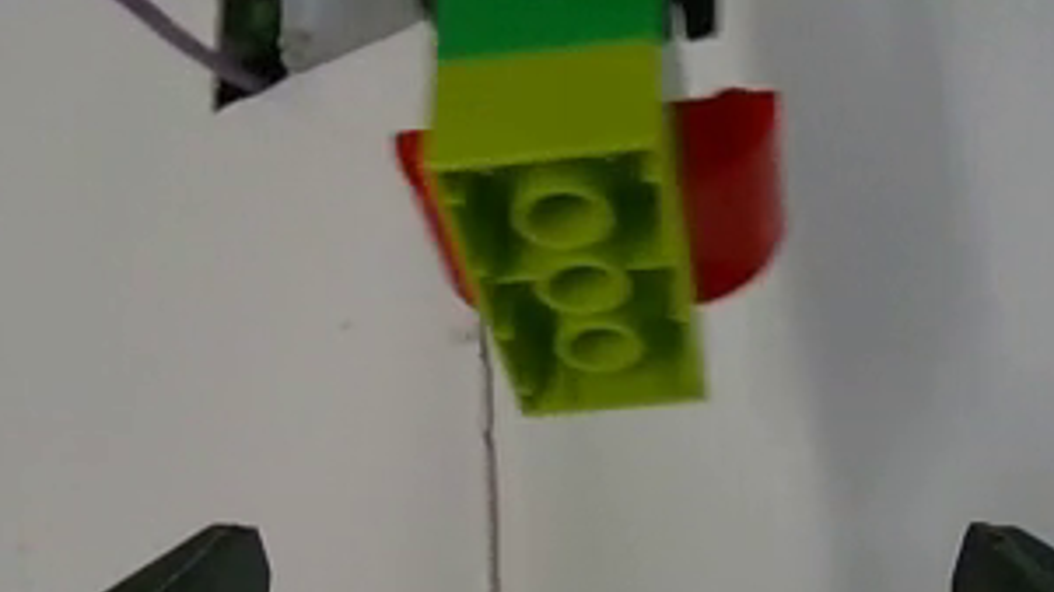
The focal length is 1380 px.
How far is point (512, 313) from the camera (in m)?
0.21
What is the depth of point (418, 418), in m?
0.46
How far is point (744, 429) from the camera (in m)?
0.40
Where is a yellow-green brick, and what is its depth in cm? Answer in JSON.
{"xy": [586, 253], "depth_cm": 19.7}
